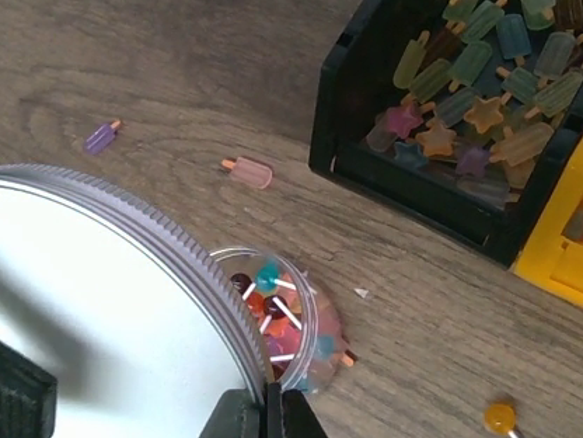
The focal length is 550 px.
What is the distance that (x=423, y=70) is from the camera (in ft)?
1.101

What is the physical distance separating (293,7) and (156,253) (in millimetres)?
344

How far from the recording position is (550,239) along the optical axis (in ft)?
0.816

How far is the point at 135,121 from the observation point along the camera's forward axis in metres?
0.404

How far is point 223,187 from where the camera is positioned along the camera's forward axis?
0.365 meters

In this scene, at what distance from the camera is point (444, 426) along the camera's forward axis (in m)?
0.287

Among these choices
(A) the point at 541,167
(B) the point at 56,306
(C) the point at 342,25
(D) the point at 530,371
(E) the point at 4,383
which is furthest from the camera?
(C) the point at 342,25

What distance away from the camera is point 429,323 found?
11.94 inches

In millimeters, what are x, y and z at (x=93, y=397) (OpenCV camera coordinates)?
(-43, 38, 114)

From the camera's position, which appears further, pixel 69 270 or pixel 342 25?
pixel 342 25

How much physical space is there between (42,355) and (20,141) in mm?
376

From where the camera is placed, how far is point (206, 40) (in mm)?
405

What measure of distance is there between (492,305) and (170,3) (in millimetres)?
323

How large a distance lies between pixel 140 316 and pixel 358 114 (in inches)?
9.40

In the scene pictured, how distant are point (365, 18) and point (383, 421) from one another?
21.0cm

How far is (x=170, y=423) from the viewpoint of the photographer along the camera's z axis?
109 millimetres

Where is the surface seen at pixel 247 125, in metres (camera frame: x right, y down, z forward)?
(-0.031, -0.064, 0.374)

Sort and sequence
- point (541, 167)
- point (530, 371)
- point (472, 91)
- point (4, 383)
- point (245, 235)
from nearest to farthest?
point (4, 383), point (541, 167), point (530, 371), point (472, 91), point (245, 235)

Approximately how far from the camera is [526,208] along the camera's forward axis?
248 millimetres

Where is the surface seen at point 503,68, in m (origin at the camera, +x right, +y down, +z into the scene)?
(0.122, -0.087, 0.324)

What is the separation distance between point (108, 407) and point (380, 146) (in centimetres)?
24.7

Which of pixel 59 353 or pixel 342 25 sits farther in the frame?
pixel 342 25

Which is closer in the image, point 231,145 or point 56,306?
point 56,306
